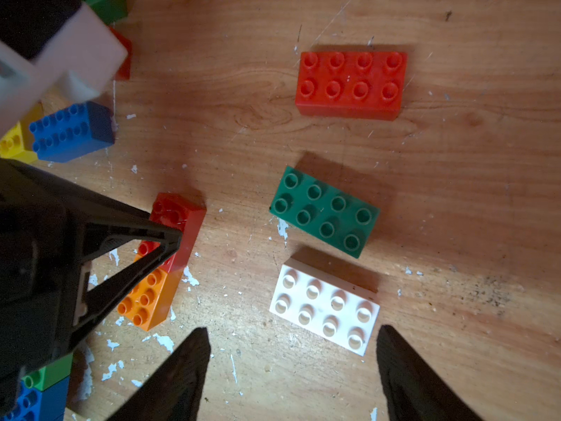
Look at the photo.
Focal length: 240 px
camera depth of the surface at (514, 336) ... 13.3 centimetres
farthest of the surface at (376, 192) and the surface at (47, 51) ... the surface at (376, 192)
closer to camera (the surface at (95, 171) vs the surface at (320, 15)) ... the surface at (320, 15)
